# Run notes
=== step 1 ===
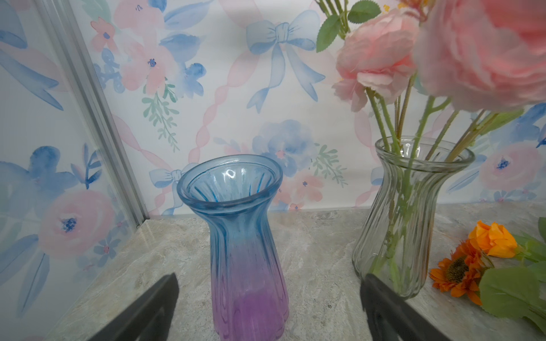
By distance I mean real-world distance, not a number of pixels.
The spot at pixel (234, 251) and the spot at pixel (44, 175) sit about 0.393m from each other.
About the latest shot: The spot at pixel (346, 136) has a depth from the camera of 0.457m.
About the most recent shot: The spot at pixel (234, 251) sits 0.190m from the camera.
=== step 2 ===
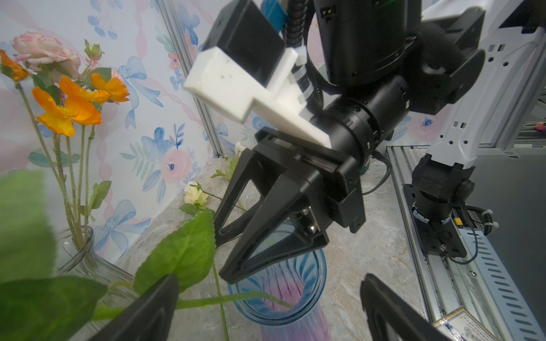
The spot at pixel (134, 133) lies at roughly 0.582m from the camera.
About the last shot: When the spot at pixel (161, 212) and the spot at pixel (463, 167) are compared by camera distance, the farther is the spot at pixel (161, 212).
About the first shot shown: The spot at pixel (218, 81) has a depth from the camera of 0.409m.
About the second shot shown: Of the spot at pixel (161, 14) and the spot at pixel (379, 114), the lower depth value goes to the spot at pixel (379, 114).
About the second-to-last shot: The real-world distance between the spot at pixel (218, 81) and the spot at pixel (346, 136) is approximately 0.315m.
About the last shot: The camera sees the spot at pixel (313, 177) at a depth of 0.114m.
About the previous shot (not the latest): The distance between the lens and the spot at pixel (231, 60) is 0.393m.
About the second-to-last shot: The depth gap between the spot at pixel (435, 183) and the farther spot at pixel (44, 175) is 0.113m.
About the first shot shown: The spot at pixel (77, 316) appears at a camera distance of 0.299m.
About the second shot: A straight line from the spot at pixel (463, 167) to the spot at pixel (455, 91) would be 0.274m long.
